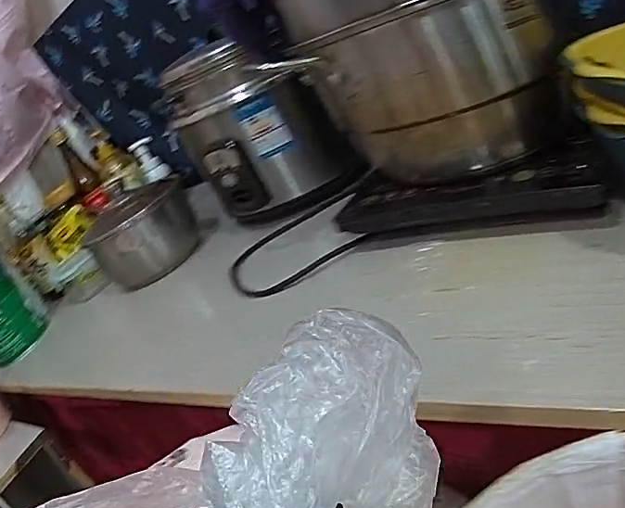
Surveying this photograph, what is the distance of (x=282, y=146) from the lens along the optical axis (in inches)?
29.26

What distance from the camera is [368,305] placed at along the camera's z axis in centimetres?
50.4

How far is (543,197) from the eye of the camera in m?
0.464

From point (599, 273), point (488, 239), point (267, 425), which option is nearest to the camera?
point (267, 425)

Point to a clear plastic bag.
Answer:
[324, 431]

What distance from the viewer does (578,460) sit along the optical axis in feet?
0.938

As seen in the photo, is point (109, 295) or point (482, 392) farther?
point (109, 295)

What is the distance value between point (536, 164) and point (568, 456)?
0.953 feet

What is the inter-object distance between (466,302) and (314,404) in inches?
12.94

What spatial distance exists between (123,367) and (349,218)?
1.011ft

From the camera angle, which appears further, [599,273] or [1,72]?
[1,72]

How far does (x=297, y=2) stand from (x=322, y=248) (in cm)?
28.0

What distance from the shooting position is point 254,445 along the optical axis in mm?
127

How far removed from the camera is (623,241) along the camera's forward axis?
42.1 cm

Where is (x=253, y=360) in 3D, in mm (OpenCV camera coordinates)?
(-53, 95, 511)

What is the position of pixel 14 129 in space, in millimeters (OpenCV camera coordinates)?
(-652, -312, 1155)

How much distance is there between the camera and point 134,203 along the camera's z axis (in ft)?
2.742

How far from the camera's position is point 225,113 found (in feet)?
2.398
